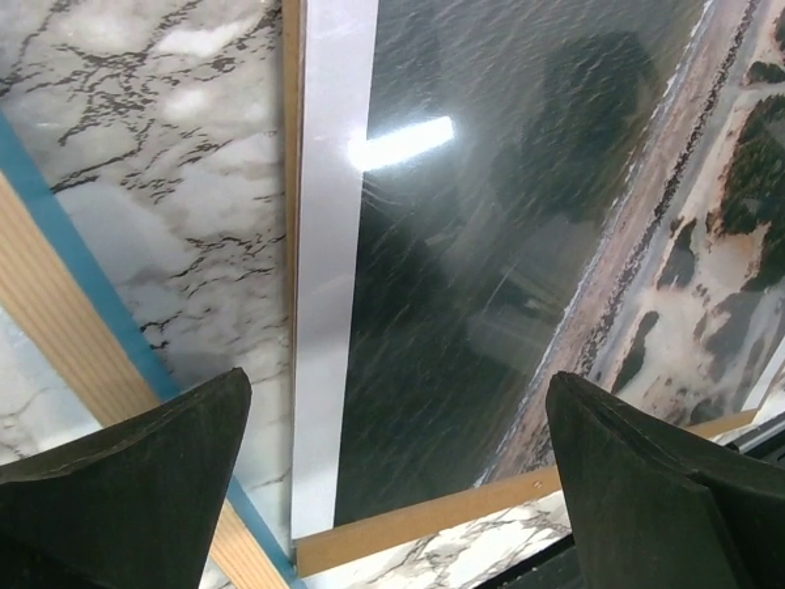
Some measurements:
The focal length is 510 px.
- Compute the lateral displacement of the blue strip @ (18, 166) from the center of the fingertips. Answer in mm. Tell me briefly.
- Best guess: 79 millimetres left.
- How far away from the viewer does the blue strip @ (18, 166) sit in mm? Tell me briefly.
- 108 millimetres or so.
